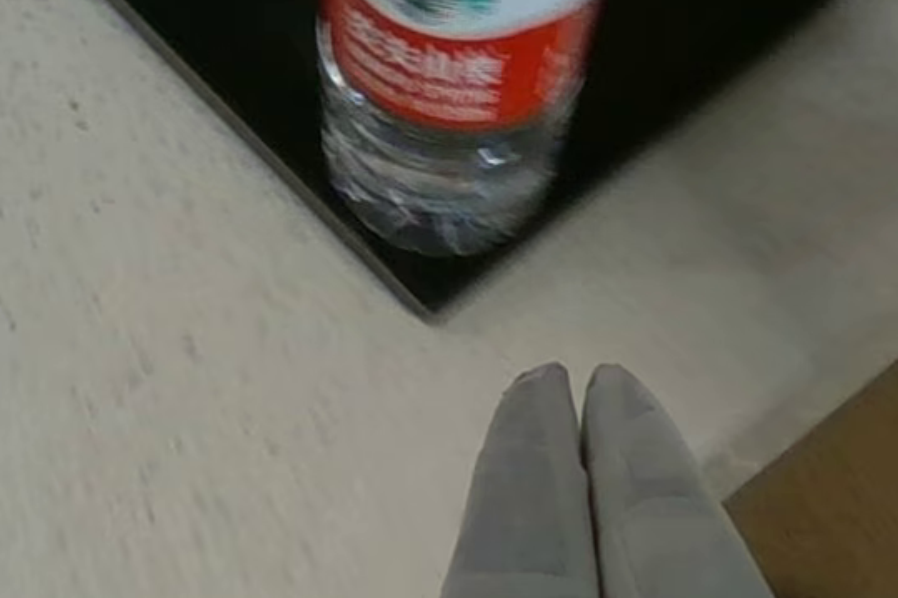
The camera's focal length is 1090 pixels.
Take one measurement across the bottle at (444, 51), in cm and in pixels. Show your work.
Real size ≈ 7.0 cm
Opposite edges: (319, 51), (583, 51)
Size in the image = 583 - 319 = 264 px
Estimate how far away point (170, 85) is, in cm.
36.0
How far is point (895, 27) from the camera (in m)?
0.401
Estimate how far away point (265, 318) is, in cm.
33.5
